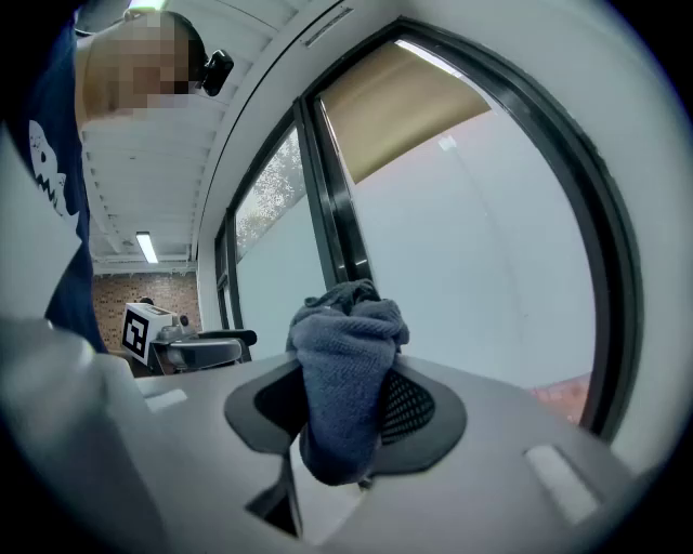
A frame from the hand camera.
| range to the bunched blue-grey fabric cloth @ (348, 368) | 0.08 meters. |
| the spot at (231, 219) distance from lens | 1.88 meters. |
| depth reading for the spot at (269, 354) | 1.23 meters. |
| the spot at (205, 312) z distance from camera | 2.03 meters. |
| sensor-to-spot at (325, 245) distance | 0.64 meters. |
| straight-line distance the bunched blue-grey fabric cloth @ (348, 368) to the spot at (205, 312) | 2.99 meters. |
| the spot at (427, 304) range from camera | 0.45 meters. |
